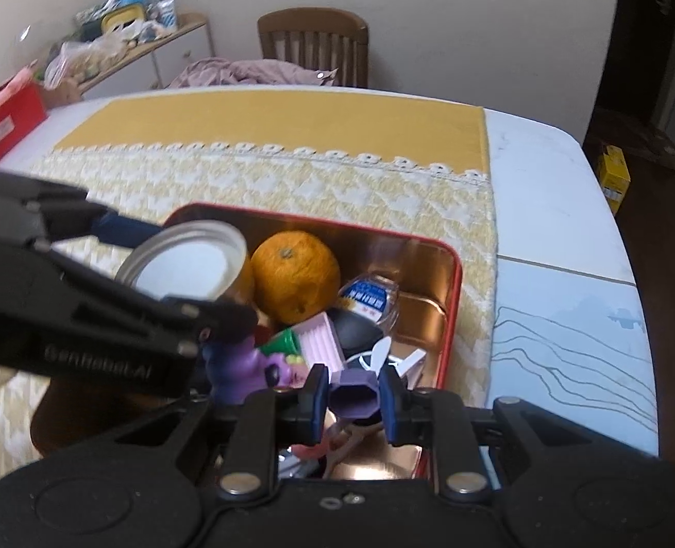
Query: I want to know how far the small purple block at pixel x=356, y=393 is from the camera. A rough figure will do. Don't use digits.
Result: fourteen centimetres
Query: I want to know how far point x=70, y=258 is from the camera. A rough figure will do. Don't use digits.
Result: eleven centimetres
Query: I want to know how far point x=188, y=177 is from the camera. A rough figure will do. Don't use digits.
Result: thirty-eight centimetres
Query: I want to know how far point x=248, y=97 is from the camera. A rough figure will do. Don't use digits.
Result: fifty-one centimetres
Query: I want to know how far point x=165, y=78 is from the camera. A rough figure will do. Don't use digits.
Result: ninety-seven centimetres
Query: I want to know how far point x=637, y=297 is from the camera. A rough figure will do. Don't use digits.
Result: twenty-four centimetres
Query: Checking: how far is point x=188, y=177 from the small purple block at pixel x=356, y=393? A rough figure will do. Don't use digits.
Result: thirty-three centimetres
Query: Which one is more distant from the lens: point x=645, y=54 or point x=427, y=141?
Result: point x=645, y=54
